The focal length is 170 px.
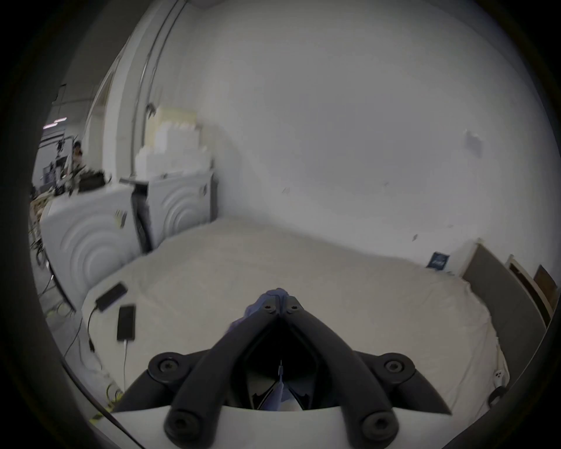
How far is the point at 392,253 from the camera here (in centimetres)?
100.2

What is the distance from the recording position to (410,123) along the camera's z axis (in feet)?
2.289

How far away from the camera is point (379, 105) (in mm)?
738

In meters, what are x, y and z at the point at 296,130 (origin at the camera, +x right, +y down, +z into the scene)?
(0.105, -0.634, 0.991)

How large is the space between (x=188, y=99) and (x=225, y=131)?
702 mm

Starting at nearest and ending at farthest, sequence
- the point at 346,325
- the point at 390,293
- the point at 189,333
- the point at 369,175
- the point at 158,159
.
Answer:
the point at 189,333, the point at 346,325, the point at 390,293, the point at 158,159, the point at 369,175

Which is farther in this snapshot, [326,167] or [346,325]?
[326,167]

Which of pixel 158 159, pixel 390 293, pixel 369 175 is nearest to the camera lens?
pixel 390 293

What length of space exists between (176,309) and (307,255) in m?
0.694

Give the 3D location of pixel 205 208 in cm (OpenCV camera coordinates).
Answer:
(-59.7, -13.3, 121.7)

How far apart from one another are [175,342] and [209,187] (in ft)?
3.630

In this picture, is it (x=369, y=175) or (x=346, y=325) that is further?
(x=369, y=175)

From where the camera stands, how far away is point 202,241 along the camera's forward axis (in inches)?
35.01

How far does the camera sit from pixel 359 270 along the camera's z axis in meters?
0.819

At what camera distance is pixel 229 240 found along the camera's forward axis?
3.091 ft

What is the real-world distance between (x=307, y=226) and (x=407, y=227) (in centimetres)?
71.4

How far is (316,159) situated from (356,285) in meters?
0.792

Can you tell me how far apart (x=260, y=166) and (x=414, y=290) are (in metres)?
1.278

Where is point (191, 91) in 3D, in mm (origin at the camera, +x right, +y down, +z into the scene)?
(-895, -1344, 1140)

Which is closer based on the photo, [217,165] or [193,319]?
[193,319]

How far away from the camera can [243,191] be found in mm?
1283

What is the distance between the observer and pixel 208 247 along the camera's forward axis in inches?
33.04

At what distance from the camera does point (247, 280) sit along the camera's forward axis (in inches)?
26.15
